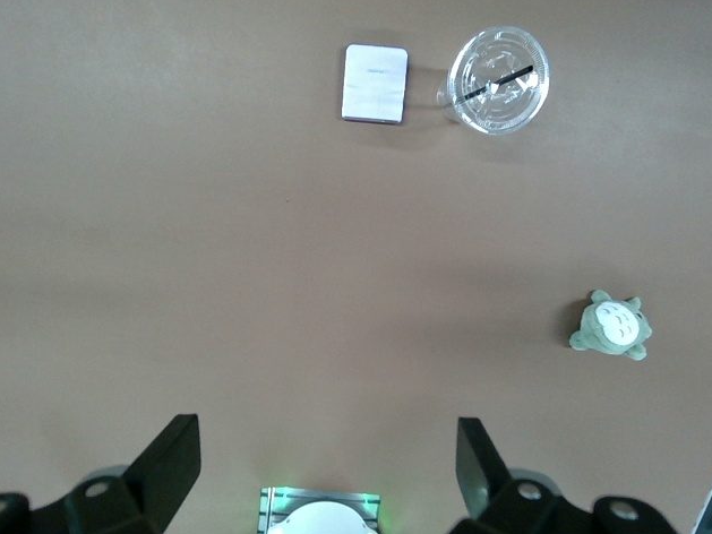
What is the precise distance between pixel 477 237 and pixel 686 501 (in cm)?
62.9

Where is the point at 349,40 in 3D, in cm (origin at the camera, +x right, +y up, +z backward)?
(-0.8, 27.8, -53.6)

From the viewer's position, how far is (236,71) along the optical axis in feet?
1.77

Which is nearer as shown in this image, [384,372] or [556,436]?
[384,372]

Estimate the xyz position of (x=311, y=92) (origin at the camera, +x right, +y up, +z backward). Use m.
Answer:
(-0.055, 0.219, -0.550)

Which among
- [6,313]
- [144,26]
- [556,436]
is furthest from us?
[556,436]

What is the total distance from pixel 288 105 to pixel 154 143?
17.6cm

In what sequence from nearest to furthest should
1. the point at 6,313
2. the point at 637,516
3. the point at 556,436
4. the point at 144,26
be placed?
the point at 637,516
the point at 144,26
the point at 6,313
the point at 556,436

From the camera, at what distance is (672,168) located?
23.36 inches

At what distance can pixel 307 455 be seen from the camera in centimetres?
69.4

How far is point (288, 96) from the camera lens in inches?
21.64

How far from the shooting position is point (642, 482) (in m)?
0.74

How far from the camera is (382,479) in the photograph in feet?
2.34

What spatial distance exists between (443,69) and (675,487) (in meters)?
0.80

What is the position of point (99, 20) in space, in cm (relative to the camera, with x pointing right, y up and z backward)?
(-30.3, 29.1, -51.8)

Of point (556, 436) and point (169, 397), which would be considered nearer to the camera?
point (169, 397)

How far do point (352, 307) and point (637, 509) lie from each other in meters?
0.54

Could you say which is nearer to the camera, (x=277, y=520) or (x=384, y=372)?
(x=384, y=372)

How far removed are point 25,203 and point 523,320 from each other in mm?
703

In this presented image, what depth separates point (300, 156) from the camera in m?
0.57

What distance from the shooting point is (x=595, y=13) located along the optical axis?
537mm

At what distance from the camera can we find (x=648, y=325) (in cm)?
62.2

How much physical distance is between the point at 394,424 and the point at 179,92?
22.09 inches
